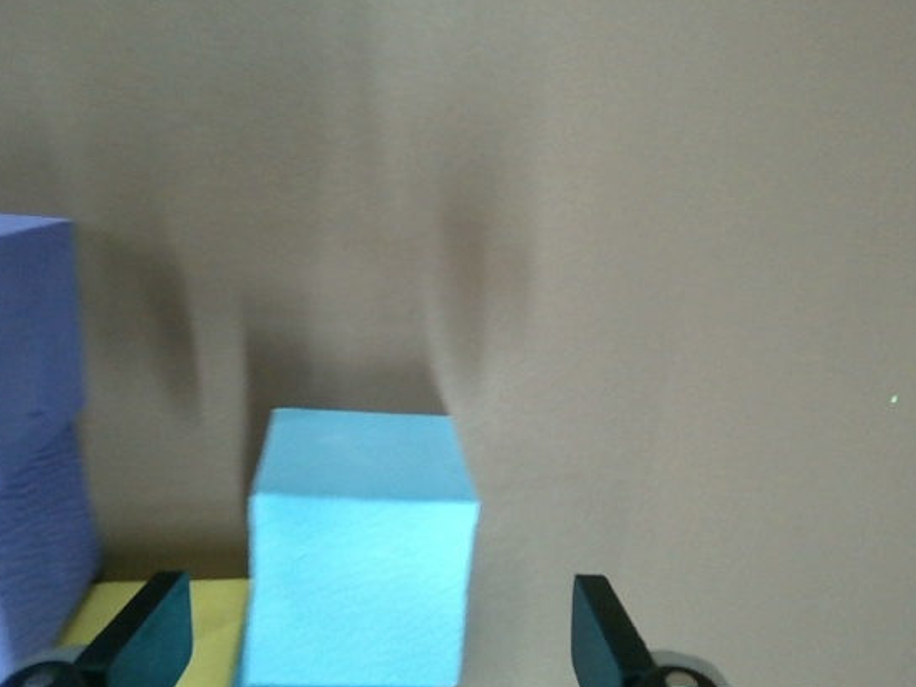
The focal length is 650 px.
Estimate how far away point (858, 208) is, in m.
0.217
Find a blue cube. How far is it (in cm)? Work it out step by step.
Position in the image: (362, 505)
Endpoints: (252, 546), (471, 559)
Apparent span = √((471 − 252)² + (559 − 546)²) = 219 px
Real span ≈ 5.3 cm
Depth = focal length × real span ÷ apparent span = 650 × 5.3 ÷ 219 = 15.7 cm
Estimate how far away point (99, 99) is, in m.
0.182
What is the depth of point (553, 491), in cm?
23.5
